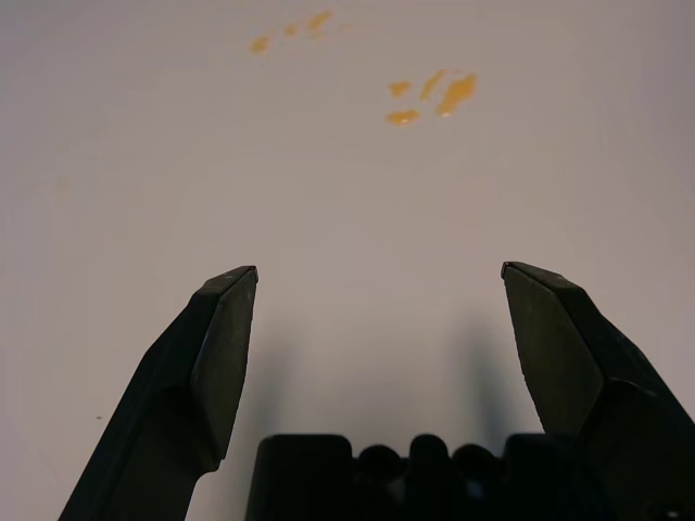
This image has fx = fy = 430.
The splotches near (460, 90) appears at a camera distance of 26.2 centimeters.
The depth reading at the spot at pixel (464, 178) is 21.9 centimeters.
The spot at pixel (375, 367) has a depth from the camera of 16.8 centimeters.
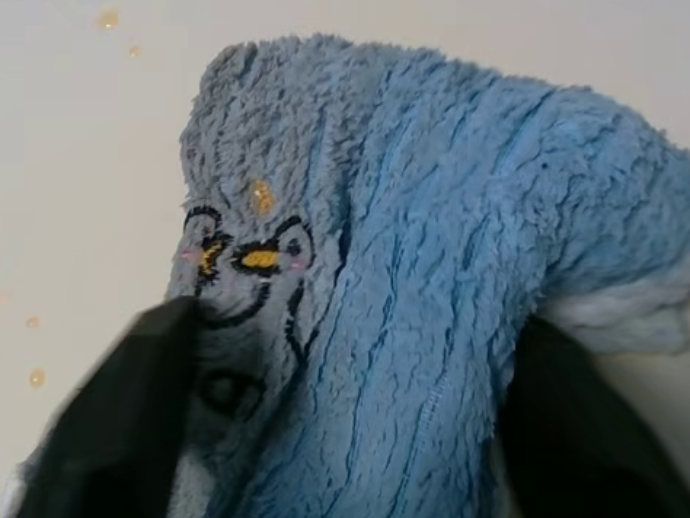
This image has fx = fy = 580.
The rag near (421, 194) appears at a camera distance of 11.1 centimeters.
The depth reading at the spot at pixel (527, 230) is 10.4 centimeters.
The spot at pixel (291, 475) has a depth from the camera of 10.2 centimeters.
